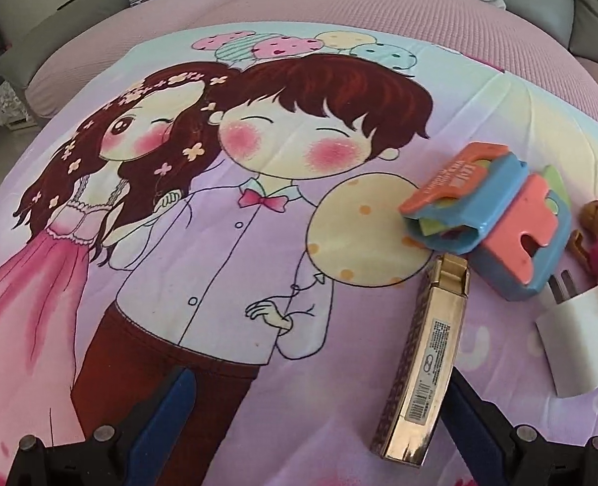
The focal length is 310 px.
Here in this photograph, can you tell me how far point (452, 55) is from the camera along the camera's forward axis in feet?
0.768

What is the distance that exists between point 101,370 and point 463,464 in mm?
162

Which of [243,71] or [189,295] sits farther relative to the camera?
[243,71]

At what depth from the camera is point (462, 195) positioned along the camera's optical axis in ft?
0.375

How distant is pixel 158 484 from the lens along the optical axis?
0.278 feet

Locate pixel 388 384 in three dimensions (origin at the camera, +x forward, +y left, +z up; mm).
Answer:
(102, -34, -52)

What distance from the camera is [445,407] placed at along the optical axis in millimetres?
90

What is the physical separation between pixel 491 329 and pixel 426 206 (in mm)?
61

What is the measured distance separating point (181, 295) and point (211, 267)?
0.019 m

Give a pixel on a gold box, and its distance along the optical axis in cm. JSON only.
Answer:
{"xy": [427, 360], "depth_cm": 9.0}

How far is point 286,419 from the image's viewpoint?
0.098 meters

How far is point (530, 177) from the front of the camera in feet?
0.420

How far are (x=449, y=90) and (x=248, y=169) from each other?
163 millimetres

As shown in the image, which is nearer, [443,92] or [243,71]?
[443,92]

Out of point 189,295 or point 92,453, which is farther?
point 189,295

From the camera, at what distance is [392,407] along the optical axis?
8.8 cm

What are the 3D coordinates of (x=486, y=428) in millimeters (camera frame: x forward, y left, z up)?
(62, -53, -51)

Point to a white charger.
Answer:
[579, 346]

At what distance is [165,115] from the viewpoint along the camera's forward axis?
0.192m
